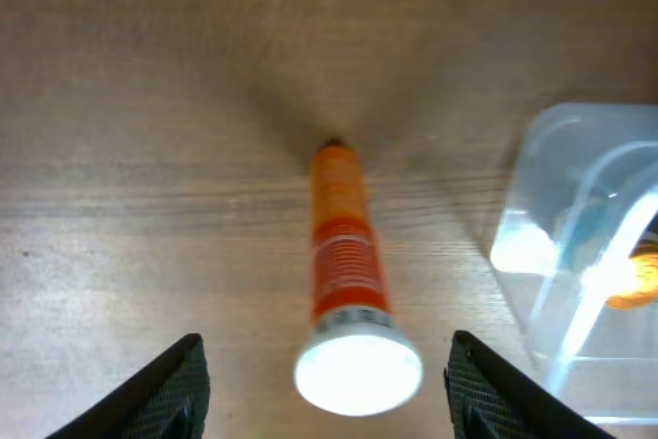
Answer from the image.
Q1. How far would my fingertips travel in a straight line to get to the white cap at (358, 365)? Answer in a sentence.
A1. I estimate 2.5 cm.

